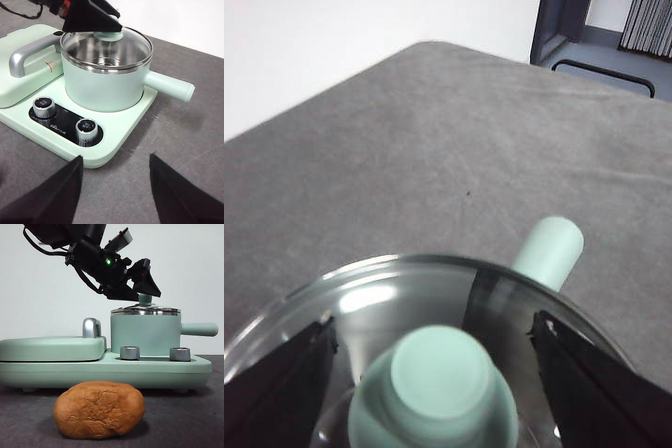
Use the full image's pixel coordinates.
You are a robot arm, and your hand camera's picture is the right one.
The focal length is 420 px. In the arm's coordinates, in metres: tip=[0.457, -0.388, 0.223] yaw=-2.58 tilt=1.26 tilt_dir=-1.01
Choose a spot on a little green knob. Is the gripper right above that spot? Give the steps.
Little green knob: pixel (439, 376)
Going straight down, the gripper lands at: (438, 326)
Gap right in the picture ≈ 0.000 m
Gap up in the picture ≈ -0.017 m
Picture right, in the arm's axes = (cos(yaw), sin(yaw)) = (cos(-2.58), sin(-2.58)) = (-0.846, -0.533)
Picture up, in the arm's axes = (-sin(yaw), cos(yaw)) = (0.533, -0.846)
Move = gap right × picture right + gap up × picture up = 0.000 × (-0.846, -0.533) + (-0.017) × (0.533, -0.846) = (-0.009, 0.014) m
New position = tip + move = (0.457, -0.388) + (-0.009, 0.014) = (0.448, -0.374) m
Length of the move = √((-0.009)² + 0.014²) = 0.017 m
Lined up (within 0.02 m)? 0.017 < 0.02, so yes
